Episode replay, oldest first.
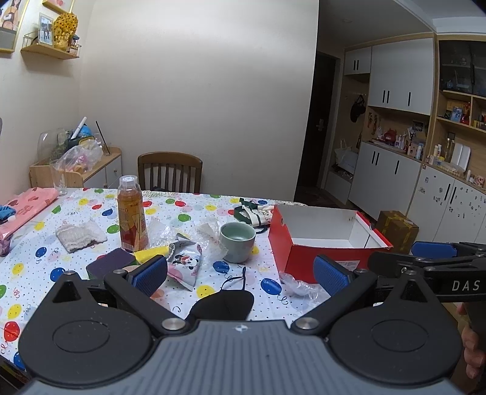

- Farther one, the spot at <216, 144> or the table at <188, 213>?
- The more distant is the spot at <216, 144>.
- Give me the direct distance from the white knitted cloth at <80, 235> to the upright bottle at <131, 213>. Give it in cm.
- ~19.1 centimetres
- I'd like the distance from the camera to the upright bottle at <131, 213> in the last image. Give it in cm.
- About 46.4 centimetres from the camera.
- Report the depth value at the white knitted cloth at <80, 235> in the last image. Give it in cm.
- About 48.7 centimetres from the camera.
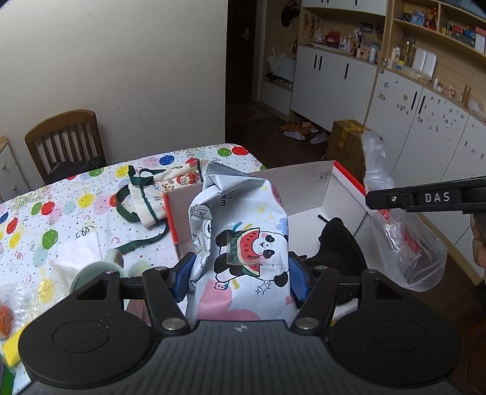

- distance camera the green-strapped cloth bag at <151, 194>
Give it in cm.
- 39.0 centimetres.
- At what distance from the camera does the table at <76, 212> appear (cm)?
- Depth: 36.6 centimetres.
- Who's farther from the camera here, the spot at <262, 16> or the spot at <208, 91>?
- The spot at <262, 16> is farther.
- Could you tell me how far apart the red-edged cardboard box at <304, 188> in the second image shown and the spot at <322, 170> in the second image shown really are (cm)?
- I'd say 4.2 centimetres.
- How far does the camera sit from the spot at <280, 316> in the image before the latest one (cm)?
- It's roughly 38.2 centimetres from the lens.
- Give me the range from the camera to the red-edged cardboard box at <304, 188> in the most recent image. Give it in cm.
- 35.8 centimetres, roughly.
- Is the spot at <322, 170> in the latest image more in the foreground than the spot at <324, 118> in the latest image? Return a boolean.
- true
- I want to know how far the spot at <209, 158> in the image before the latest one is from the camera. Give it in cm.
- 145.1 centimetres, roughly.
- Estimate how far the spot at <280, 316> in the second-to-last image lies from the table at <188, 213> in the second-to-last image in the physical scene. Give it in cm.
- My estimate is 45.2 centimetres.
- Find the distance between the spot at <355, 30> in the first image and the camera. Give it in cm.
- 182.4 centimetres.
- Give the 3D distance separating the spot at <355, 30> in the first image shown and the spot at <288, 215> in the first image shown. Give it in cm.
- The distance is about 265.4 centimetres.
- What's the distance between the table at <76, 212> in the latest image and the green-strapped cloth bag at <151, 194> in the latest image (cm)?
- 17.2 centimetres or so.
